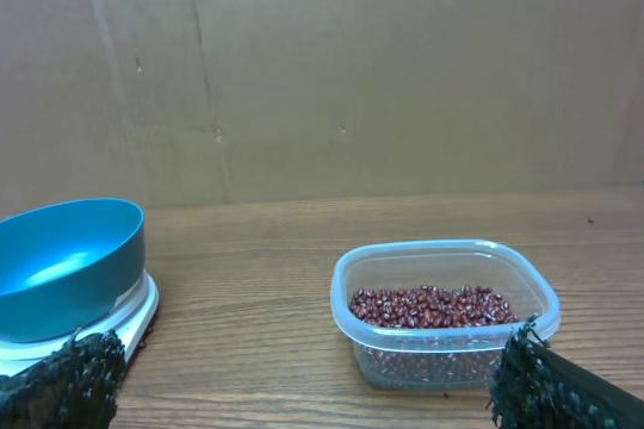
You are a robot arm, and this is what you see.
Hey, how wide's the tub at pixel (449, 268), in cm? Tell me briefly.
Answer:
The span of the tub at pixel (449, 268) from edge to edge is 15.2 centimetres.
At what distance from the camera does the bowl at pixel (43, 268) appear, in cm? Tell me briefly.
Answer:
Along the camera's viewing axis, the bowl at pixel (43, 268) is 39.9 centimetres out.
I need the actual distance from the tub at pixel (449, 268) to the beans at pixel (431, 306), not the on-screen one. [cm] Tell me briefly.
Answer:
The distance from the tub at pixel (449, 268) to the beans at pixel (431, 306) is 5.0 centimetres.
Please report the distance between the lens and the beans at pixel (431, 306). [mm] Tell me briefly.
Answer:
From the lens, the beans at pixel (431, 306) is about 315 millimetres away.
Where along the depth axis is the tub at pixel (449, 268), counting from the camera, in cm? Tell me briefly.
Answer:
The tub at pixel (449, 268) appears at a camera distance of 34.8 centimetres.
